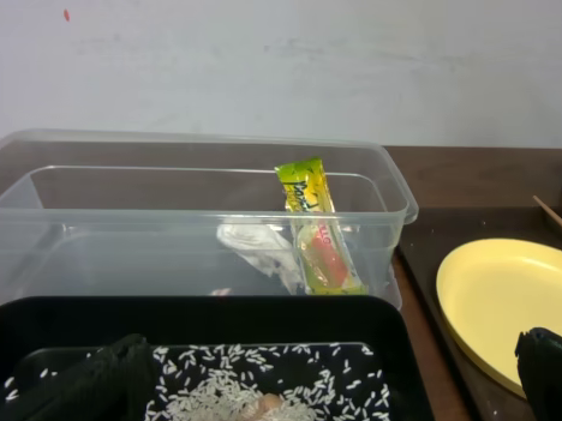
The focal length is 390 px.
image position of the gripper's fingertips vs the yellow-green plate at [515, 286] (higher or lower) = lower
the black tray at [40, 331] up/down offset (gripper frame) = 4 in down
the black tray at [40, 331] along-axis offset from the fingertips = 5 in
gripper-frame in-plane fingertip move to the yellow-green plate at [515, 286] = 7 in right; 6 in down
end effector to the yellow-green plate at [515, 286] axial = 9 in
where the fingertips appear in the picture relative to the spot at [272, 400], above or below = above
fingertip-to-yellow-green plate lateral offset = 7 in right
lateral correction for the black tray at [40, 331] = left
